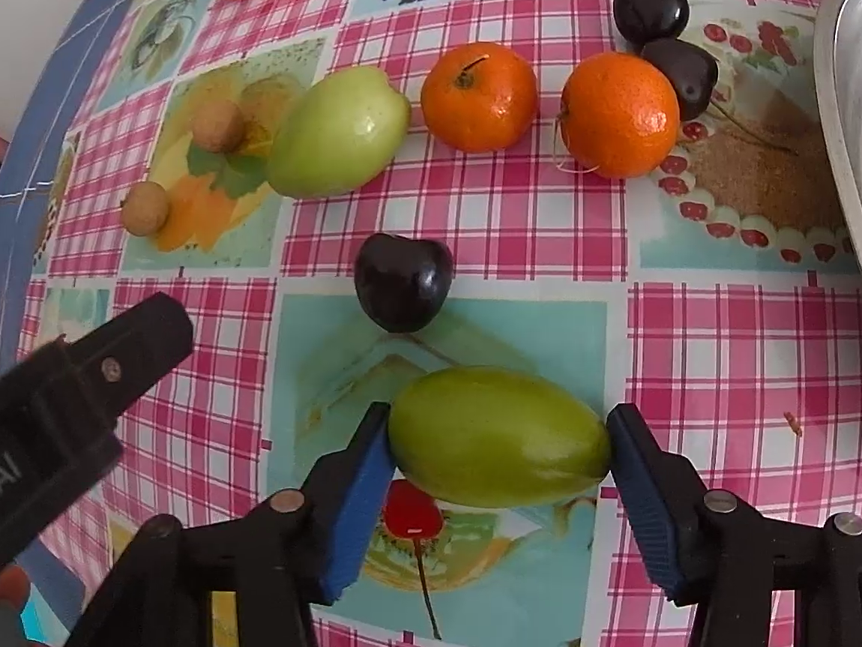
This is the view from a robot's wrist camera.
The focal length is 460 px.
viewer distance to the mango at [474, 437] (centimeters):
10.0
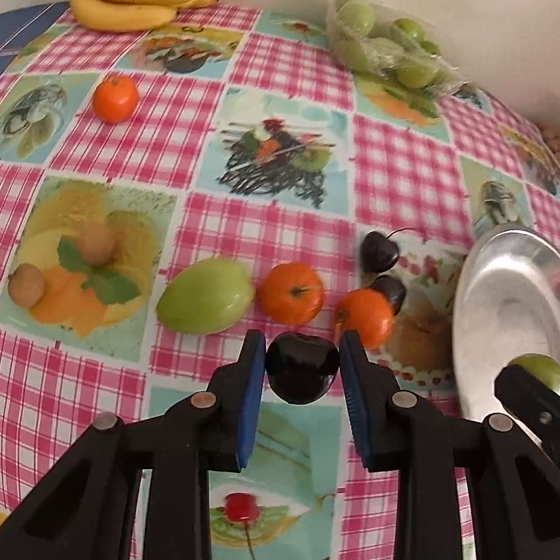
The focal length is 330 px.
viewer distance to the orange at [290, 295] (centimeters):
17.4
